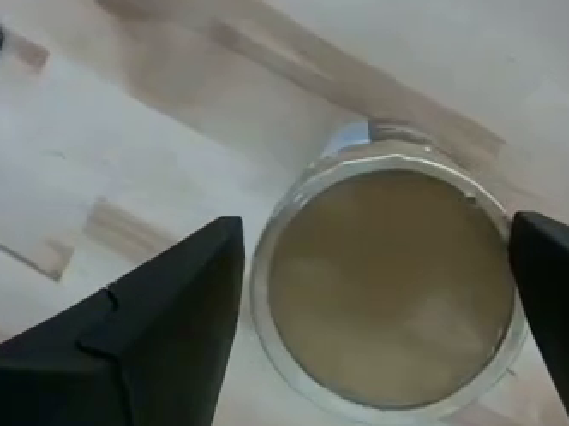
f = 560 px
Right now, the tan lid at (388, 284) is 11 millimeters from the gripper tips.
